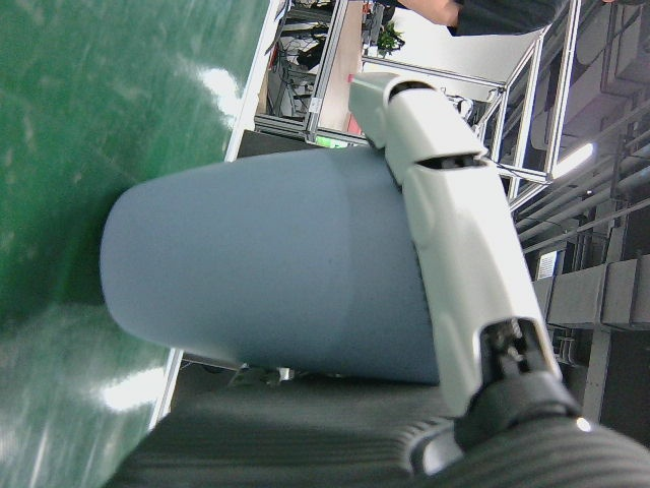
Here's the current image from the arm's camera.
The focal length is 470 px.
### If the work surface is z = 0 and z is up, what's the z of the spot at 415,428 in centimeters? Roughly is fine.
10 centimeters.

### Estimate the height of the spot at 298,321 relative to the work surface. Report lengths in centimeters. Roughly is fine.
7 centimeters.

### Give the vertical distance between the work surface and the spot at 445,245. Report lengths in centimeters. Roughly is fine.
10 centimeters.

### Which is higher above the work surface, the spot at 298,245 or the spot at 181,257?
The spot at 298,245.

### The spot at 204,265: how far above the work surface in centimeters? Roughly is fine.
4 centimeters.

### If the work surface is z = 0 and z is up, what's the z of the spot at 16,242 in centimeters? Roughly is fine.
0 centimeters.

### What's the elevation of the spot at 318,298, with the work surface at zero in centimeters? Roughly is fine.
7 centimeters.

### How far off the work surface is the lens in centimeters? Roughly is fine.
8 centimeters.

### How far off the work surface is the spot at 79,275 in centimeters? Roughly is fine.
0 centimeters.

